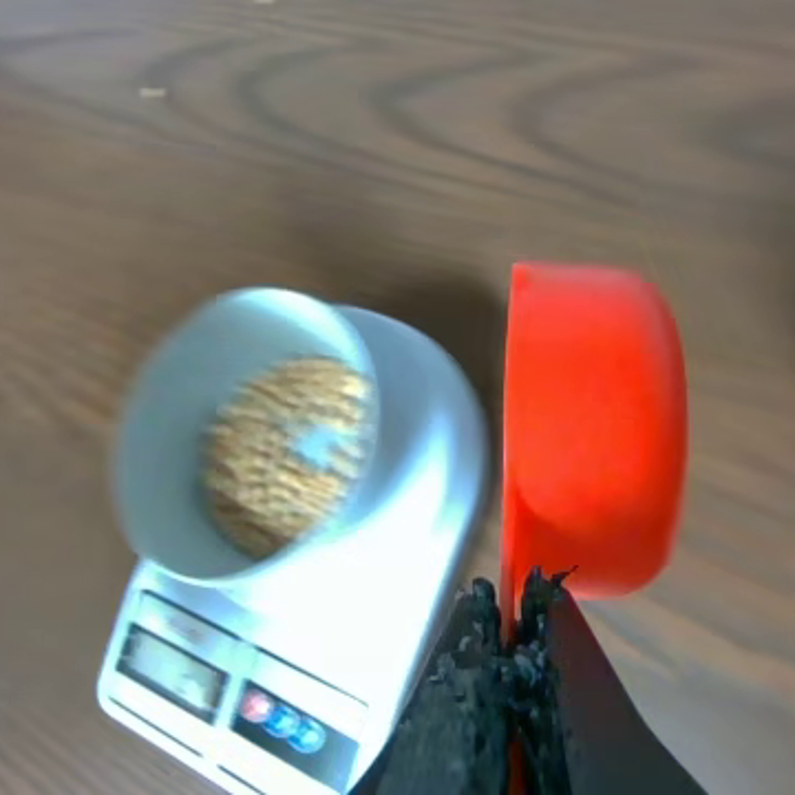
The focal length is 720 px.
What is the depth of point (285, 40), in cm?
46.9
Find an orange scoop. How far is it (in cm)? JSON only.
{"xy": [595, 365], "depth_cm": 10.7}
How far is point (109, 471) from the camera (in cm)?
40.6
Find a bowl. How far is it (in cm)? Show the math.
Position in the image: (261, 327)
Edge pixels: (229, 582), (262, 291)
Apparent span = √((262 - 229)² + (582 - 291)²) = 293 px
Real span ≈ 11.8 cm
Depth = focal length · real span / apparent span = 720 · 11.8 / 293 = 29.0 cm
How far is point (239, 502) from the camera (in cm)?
31.3
